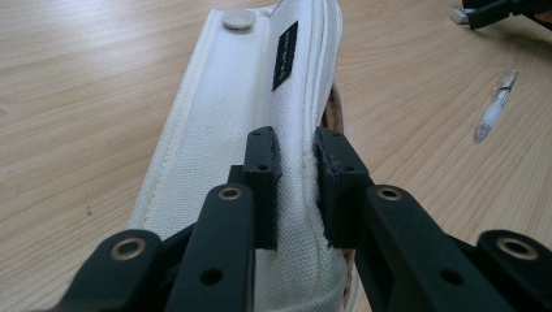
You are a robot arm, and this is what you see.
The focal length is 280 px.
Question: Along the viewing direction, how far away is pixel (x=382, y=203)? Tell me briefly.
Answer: Relative to the camera, pixel (x=382, y=203) sits at a depth of 7.1 centimetres.

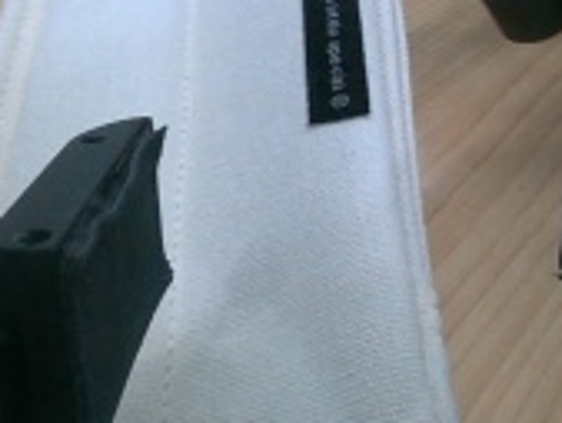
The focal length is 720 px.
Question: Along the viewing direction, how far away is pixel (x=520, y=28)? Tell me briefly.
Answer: Relative to the camera, pixel (x=520, y=28) sits at a depth of 19.5 centimetres.

